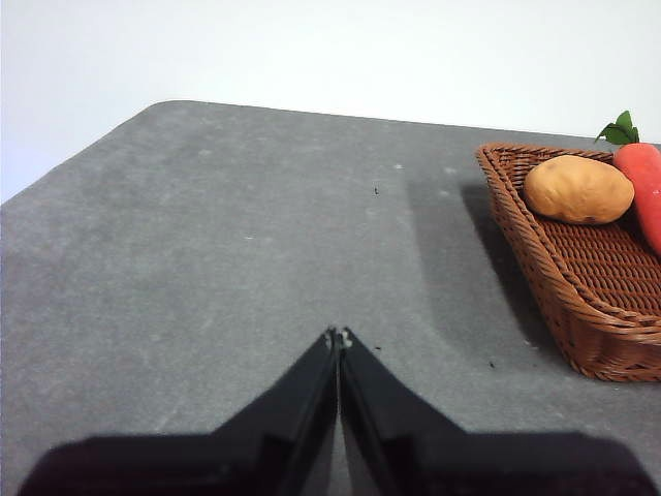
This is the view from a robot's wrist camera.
**Question:** Which one is closer to the lens, the surface at <356, 366> or the surface at <324, 313>, in this image?
**Answer:** Of the surface at <356, 366> and the surface at <324, 313>, nearest the camera position is the surface at <356, 366>.

**Question:** depth of the surface at <373, 54>
**Answer:** The surface at <373, 54> is at a depth of 68.4 cm.

**Question:** Find the distance between the surface at <329, 42> and the camera.
**Answer:** From the look of it, the surface at <329, 42> is 67.9 cm from the camera.

**Question:** In this image, which is closer: the surface at <440, 173> or the surface at <263, 194>?
**Answer:** Of the surface at <440, 173> and the surface at <263, 194>, nearest the camera position is the surface at <263, 194>.

**Question:** What's the as-the-crow-flies distance from the surface at <326, 344> to the surface at <329, 42>?
**Answer:** Measured point to point, the surface at <326, 344> and the surface at <329, 42> are 64.6 cm apart.

**Question:** Does the surface at <326, 344> fall at a range of less than 20 cm from the camera?
**Answer:** yes

**Question:** I need the actual distance from the surface at <373, 54> to the surface at <356, 366>, not the on-screen one.
**Answer:** The distance separating the surface at <373, 54> and the surface at <356, 366> is roughly 65.8 cm.

**Question:** I'd like to know the distance between the surface at <263, 194> and the surface at <324, 313>.
**Answer:** The distance of the surface at <263, 194> from the surface at <324, 313> is about 18.9 cm.

